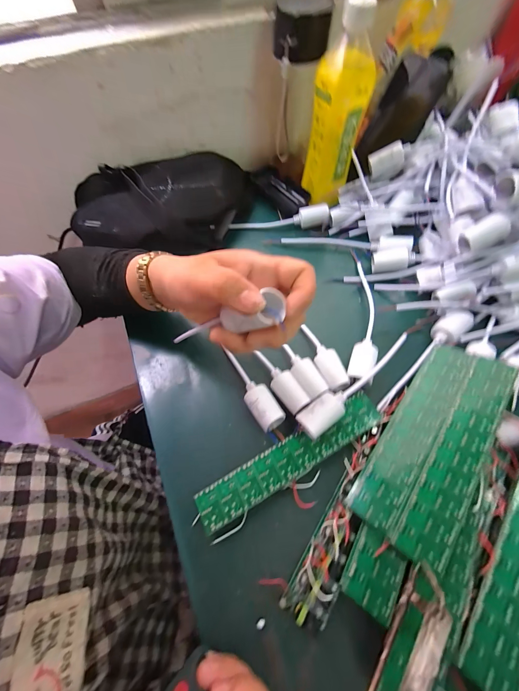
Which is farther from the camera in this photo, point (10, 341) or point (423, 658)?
point (10, 341)

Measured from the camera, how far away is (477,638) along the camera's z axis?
19.1 cm

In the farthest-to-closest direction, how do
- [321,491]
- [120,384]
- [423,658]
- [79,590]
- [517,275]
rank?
[120,384], [517,275], [321,491], [79,590], [423,658]

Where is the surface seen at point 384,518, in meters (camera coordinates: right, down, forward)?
(0.104, 0.142, 0.223)

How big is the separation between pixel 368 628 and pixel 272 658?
0.080m

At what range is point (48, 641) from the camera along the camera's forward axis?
0.170 m

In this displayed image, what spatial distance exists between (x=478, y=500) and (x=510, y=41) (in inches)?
28.49

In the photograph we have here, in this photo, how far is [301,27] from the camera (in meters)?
0.291

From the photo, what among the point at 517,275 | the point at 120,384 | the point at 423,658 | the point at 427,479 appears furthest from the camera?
the point at 120,384

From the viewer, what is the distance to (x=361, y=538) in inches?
9.19

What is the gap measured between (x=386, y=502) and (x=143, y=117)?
560 mm

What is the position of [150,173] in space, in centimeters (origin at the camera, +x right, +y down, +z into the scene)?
(-16.8, -26.9, 40.5)

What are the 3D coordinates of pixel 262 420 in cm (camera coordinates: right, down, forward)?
(0.4, 7.5, 27.2)

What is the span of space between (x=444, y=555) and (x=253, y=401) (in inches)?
7.54

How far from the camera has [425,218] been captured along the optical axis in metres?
0.380

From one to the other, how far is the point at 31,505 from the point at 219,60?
1.725ft

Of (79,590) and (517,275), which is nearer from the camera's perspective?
(79,590)

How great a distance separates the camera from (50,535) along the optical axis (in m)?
0.186

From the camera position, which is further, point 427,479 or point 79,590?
point 427,479

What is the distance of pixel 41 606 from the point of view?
0.172m

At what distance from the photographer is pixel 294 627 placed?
22.3 centimetres

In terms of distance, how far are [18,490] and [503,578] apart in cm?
35.3

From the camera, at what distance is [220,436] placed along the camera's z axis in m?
0.306
